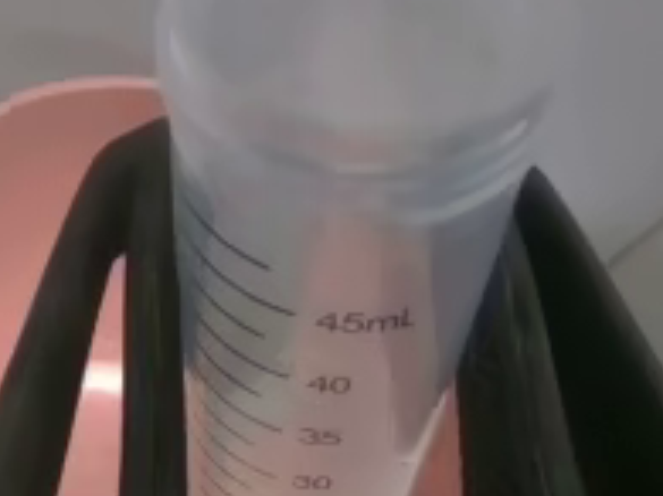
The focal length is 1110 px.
> Range to pixel [657, 59]? No need to be exact. Reply in plain English.
Pixel [657, 59] lies at roughly 13 in from the camera.
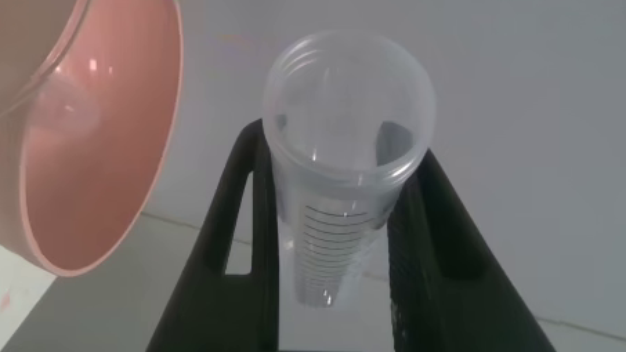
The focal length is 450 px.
> Range to pixel [513, 242]? No need to be exact. Reply in plain English.
Pixel [513, 242] lies at roughly 15 in from the camera.
